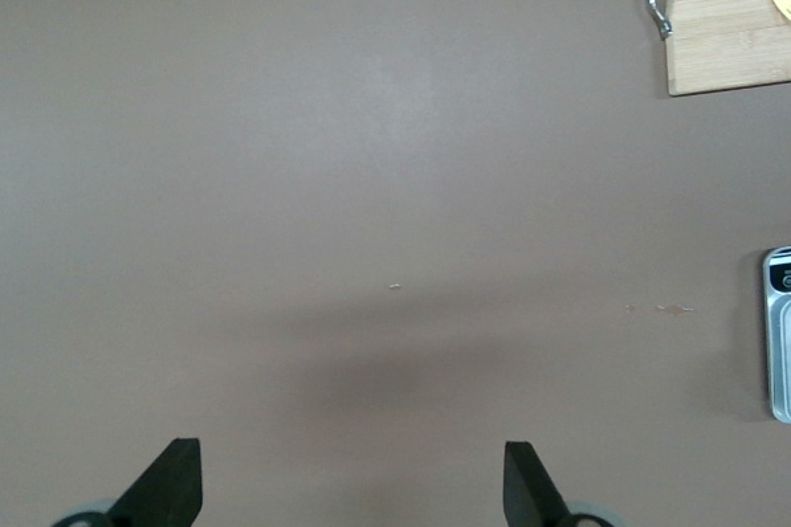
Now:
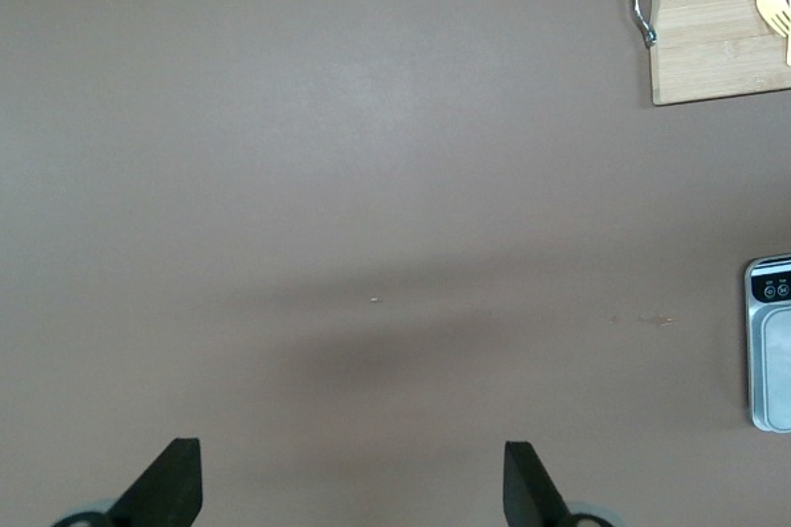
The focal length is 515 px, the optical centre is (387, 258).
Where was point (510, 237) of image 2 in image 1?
[527, 225]
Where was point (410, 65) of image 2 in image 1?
[429, 57]
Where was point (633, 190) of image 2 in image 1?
[650, 179]
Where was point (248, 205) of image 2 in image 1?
[271, 192]
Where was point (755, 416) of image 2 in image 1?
[776, 408]
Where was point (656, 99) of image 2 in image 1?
[672, 90]
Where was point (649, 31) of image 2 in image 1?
[665, 22]
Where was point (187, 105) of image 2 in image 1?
[214, 95]
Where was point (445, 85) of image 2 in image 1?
[464, 76]
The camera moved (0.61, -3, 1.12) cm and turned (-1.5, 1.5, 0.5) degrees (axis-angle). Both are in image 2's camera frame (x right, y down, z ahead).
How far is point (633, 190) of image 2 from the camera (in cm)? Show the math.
Same point in image 1: (650, 179)
Lens distortion: small
Without the rotation = (650, 179) rotated by (1.5, -1.5, -0.5) degrees = (634, 164)
Shift in y = 164 − 190 = -26 px
Pixels from centre = 164 − 258 = -94 px
Depth = (focal length × move down − pixels from centre × move ahead) / shift = (515 × (-3) − (-94) × 1.12) / (-26) = (-1545 − (-105.28)) / (-26) = -1439.72 / (-26) = 55.4 cm
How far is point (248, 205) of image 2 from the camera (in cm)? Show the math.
Same point in image 1: (271, 192)
Lens distortion: small
Without the rotation = (271, 192) rotated by (1.5, -1.5, -0.5) degrees = (256, 179)
Shift in y = 179 − 205 = -26 px
Pixels from centre = 179 − 258 = -79 px
Depth = (focal length × move down − pixels from centre × move ahead) / shift = (515 × (-3) − (-79) × 1.12) / (-26) = (-1545 − (-88.48)) / (-26) = -1456.52 / (-26) = 56.0 cm
